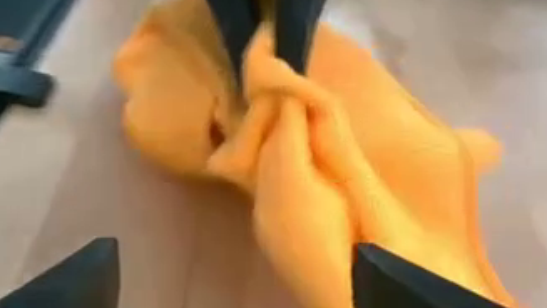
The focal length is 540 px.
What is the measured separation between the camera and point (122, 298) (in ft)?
0.683

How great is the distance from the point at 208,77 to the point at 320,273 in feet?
0.338

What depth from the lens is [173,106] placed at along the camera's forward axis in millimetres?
232

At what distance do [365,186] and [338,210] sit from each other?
1.1cm

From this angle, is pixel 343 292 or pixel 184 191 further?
pixel 184 191

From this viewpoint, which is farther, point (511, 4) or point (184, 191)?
point (511, 4)

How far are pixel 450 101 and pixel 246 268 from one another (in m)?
0.193

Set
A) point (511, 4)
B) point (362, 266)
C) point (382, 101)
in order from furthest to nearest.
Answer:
point (511, 4) > point (382, 101) > point (362, 266)

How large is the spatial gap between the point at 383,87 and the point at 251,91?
0.191 feet

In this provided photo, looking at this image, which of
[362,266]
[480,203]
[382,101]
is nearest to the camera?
[362,266]

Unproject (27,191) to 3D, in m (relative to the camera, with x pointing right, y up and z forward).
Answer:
(-0.115, -0.018, 0.240)

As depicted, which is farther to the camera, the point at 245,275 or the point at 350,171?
the point at 245,275

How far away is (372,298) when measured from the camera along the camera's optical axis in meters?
0.098

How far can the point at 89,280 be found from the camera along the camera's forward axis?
3.12 inches

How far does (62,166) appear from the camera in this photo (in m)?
0.257

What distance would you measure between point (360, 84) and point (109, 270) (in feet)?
0.478

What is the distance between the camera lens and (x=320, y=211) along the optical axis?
0.509ft

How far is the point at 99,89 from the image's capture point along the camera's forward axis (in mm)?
309

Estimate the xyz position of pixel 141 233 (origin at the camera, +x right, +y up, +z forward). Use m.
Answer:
(-0.058, -0.035, 0.234)

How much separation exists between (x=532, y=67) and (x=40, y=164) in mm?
335

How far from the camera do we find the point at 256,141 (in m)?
0.182

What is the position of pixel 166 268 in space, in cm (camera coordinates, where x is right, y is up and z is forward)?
(-4.5, -4.8, 22.3)

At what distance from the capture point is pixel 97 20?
36.7 cm
